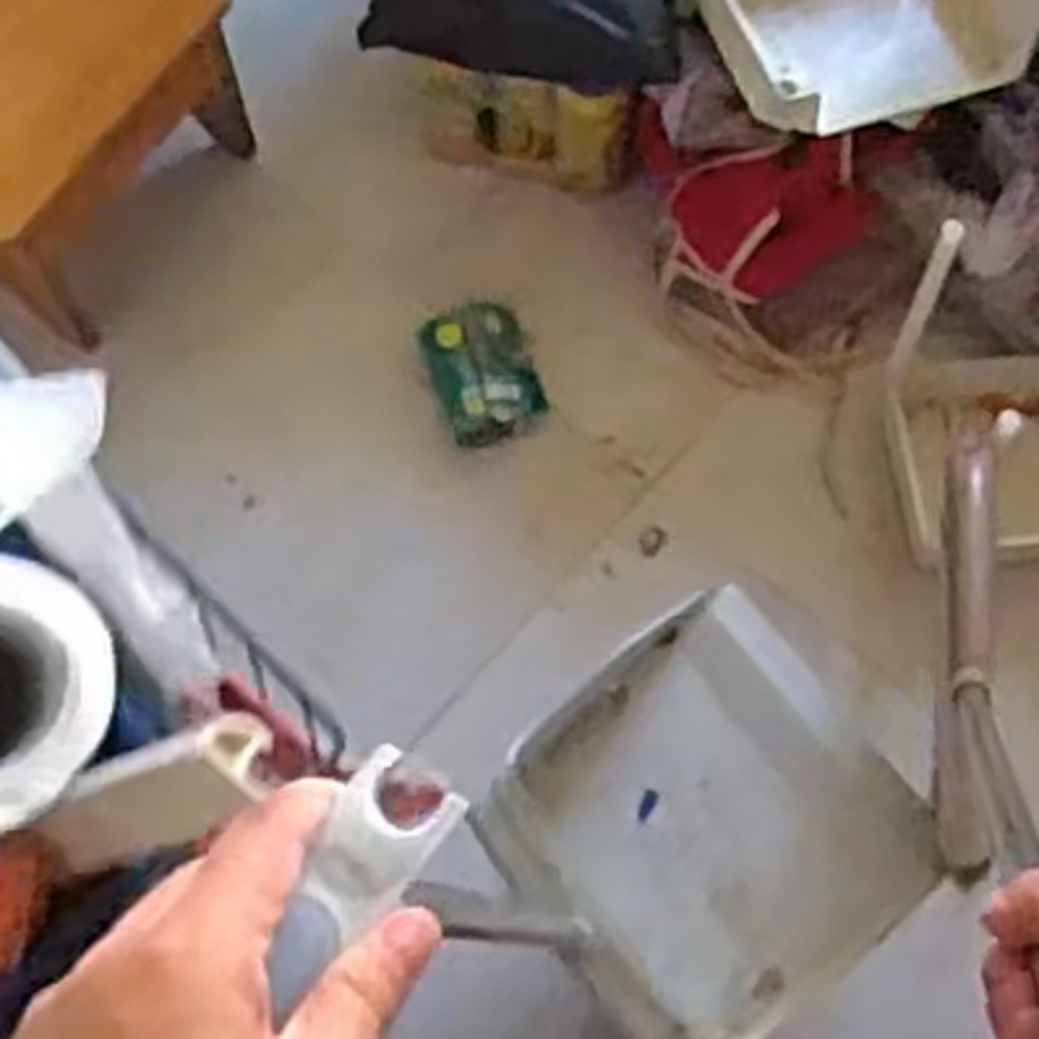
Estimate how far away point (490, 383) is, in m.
1.425
